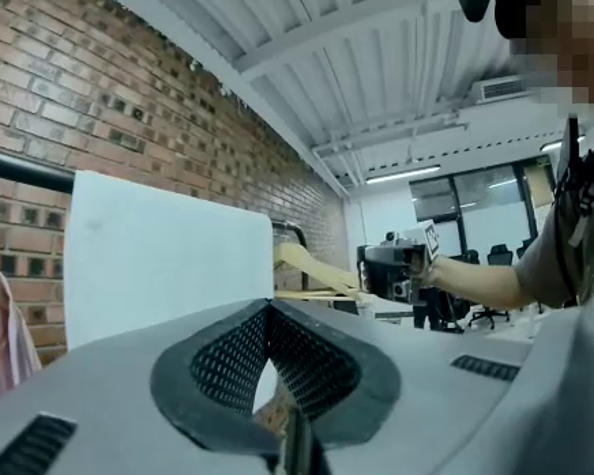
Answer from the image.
depth order the cloth at (158, 256) vs the surface at (237, 252) - farther: The surface at (237, 252).
the surface at (117, 213) z-depth: 177 millimetres.
farther object (the surface at (361, 124) | the surface at (296, 365)): The surface at (361, 124).
depth at the surface at (380, 61): 1342 millimetres.
